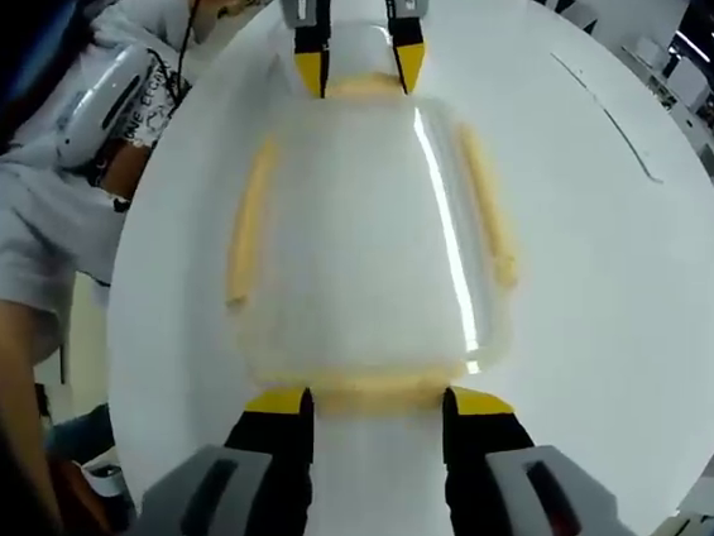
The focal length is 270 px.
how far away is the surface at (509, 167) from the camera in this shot 159 millimetres
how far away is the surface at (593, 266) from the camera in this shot 130 millimetres
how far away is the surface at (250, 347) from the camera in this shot 132 millimetres
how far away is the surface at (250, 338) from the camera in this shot 134 millimetres
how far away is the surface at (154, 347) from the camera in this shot 136 millimetres
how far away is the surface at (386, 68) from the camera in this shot 211 millimetres
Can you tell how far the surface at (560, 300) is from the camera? 126 millimetres
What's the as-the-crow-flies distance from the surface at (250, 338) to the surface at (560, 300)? 181 millimetres
